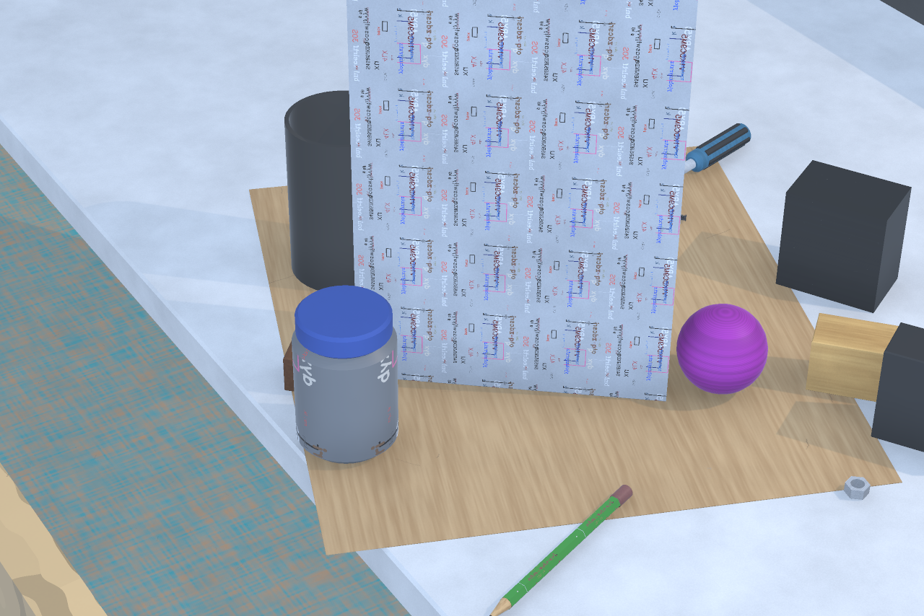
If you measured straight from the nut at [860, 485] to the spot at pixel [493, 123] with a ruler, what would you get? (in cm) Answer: about 30 centimeters
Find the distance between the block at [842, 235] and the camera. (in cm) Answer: about 135 centimeters
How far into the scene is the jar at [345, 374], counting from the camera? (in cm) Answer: about 119 centimeters
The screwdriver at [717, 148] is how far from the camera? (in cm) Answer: about 152 centimeters
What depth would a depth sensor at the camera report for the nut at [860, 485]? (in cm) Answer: about 122 centimeters
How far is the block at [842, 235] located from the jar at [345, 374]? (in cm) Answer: about 36 centimeters
